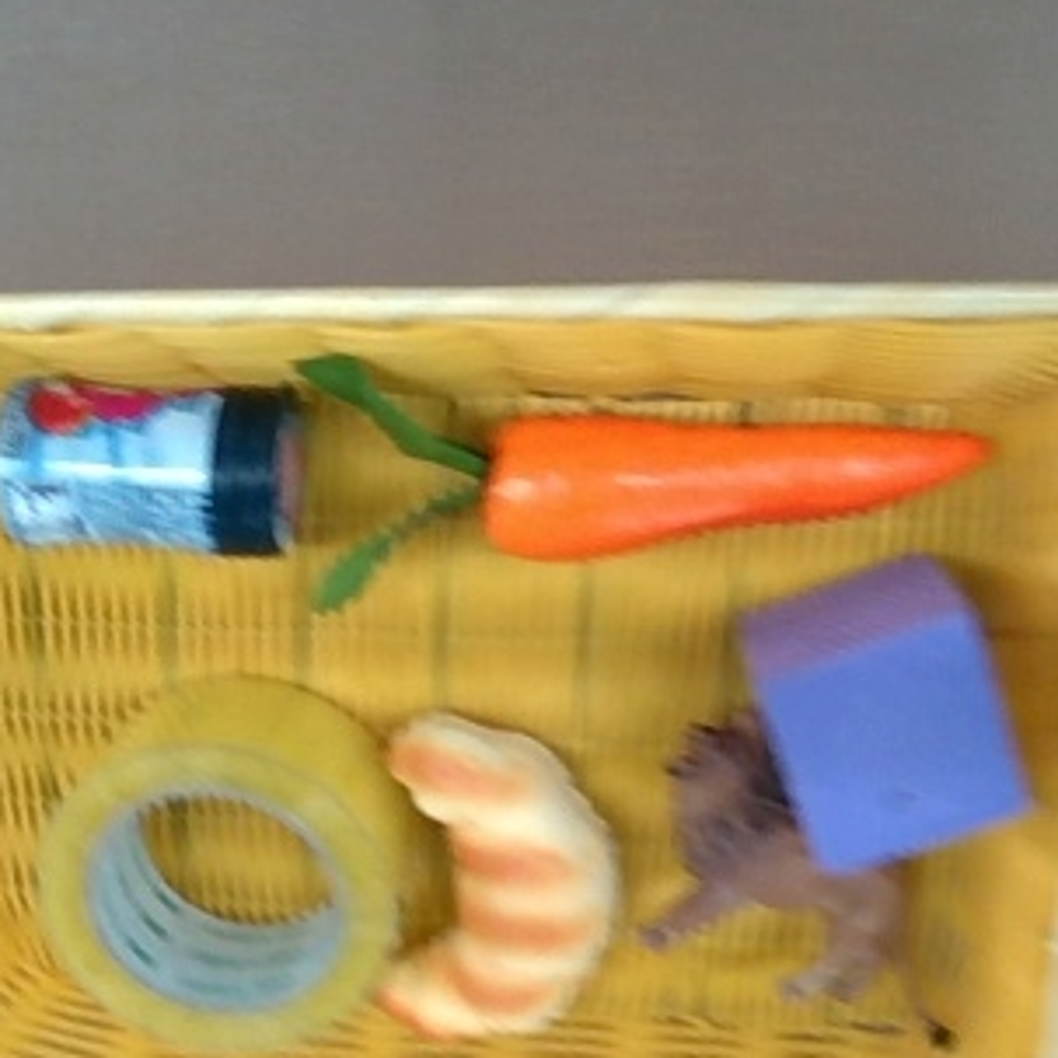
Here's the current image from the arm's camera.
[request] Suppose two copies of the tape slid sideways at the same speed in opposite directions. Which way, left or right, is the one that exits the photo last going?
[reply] right
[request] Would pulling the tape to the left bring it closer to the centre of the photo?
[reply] no
